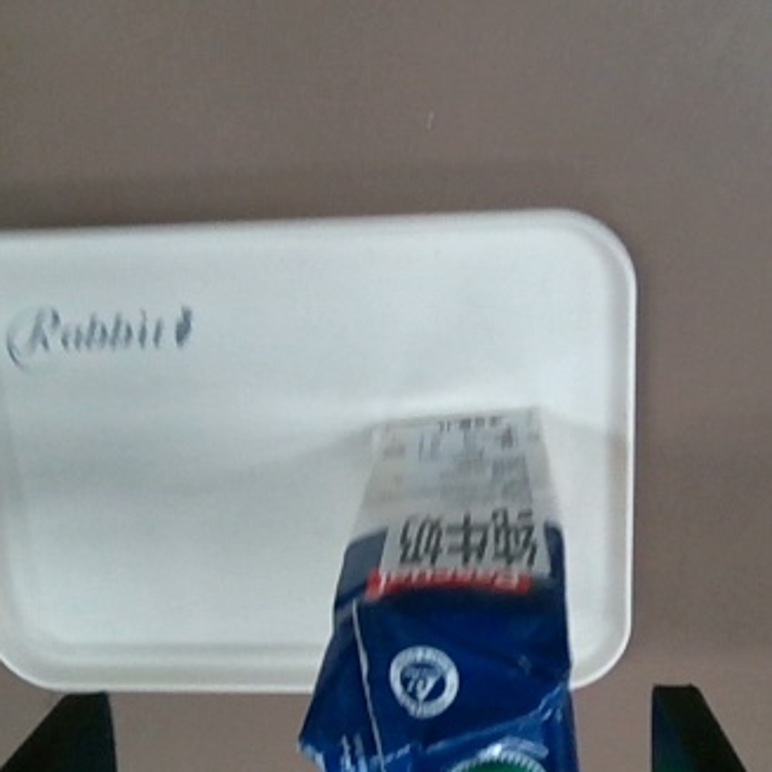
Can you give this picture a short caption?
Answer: Blue and white carton over a white tray
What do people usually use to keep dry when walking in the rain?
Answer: An umbrella or raincoat
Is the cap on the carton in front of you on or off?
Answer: The green cap is on the carton.
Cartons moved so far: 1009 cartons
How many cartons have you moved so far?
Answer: 1009 cartons
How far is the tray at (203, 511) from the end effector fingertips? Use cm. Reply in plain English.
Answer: The straight-line distance between the gripper tips and the tray at (203, 511) is 27.6cm.
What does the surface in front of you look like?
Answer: Plain, greyish-brown surface
